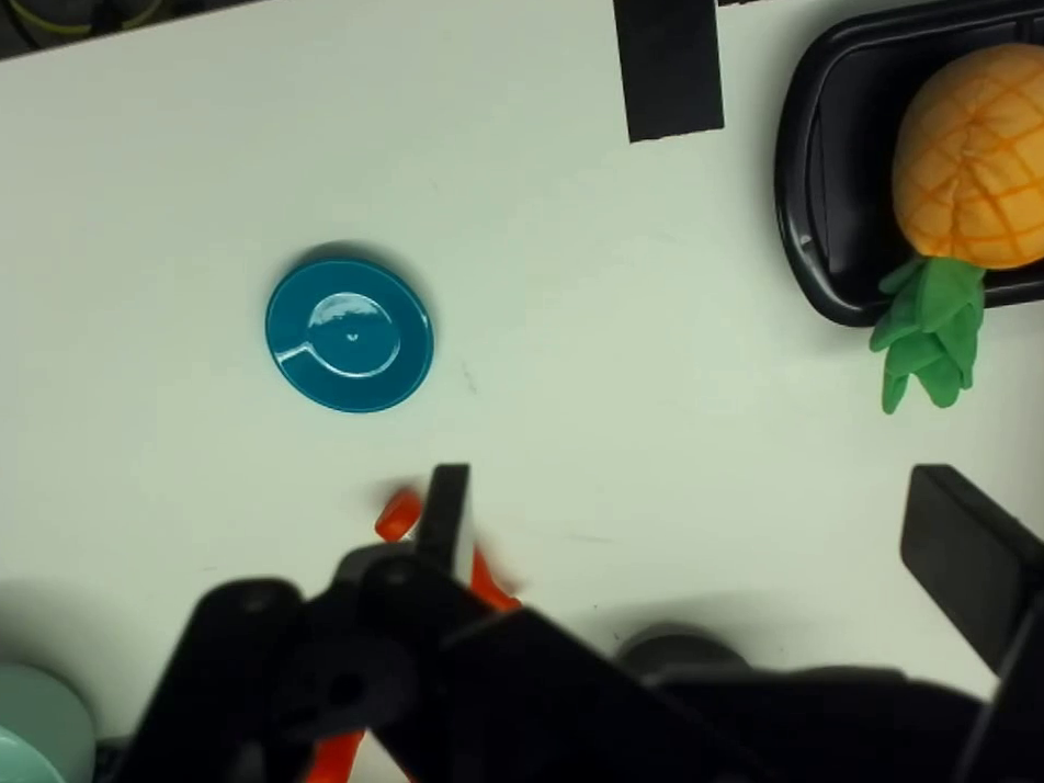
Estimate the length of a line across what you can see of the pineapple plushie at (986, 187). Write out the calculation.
Physical size: about 17.2 cm
Edge pixels: (939, 406), (1017, 44)
Apparent size = sqrt((1017 - 939)^2 + (406 - 44)^2) = 370 px
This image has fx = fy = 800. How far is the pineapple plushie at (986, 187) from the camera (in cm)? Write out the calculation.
Distance from the camera = focal length * physical size / apparent size = 800 * 17.2 / 370 = 37.2 cm
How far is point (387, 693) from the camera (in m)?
0.118
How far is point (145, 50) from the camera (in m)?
0.427
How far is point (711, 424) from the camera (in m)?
0.489
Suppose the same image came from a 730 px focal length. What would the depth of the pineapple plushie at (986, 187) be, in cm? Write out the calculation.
Distance from the camera = focal length * physical size / apparent size = 730 * 17.2 / 370 = 33.9 cm
